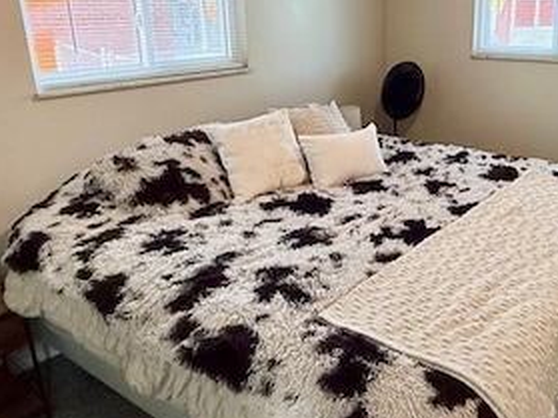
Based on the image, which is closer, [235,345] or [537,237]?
[235,345]

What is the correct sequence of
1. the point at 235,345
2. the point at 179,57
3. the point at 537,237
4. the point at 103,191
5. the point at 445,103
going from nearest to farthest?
1. the point at 235,345
2. the point at 537,237
3. the point at 103,191
4. the point at 179,57
5. the point at 445,103

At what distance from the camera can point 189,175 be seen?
2.39 metres

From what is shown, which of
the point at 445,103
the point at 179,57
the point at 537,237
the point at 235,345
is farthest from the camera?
the point at 445,103

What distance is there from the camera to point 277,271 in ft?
5.50

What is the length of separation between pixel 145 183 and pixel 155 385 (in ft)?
3.20

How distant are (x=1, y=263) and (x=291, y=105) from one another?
5.93 feet

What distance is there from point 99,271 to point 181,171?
698 mm

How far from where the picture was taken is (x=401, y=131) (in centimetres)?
408

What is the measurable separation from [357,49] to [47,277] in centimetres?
267

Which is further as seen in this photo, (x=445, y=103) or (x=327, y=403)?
(x=445, y=103)

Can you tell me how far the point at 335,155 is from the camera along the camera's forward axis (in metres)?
2.53

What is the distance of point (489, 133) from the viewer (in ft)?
11.8

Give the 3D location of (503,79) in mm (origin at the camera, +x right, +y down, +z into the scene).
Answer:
(1644, -956, 3365)

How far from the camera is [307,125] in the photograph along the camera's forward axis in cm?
277

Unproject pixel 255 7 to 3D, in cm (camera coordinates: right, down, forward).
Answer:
(-12, -123, 301)

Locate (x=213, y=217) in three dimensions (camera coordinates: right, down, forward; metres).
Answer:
(-0.25, 0.02, 2.20)

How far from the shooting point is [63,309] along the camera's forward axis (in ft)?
6.21

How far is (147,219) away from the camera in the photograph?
7.20 ft

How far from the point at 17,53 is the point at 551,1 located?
3.09 meters

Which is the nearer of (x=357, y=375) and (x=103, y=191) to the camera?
(x=357, y=375)

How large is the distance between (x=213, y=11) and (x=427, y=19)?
5.59 ft

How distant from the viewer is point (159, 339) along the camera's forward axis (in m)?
1.51
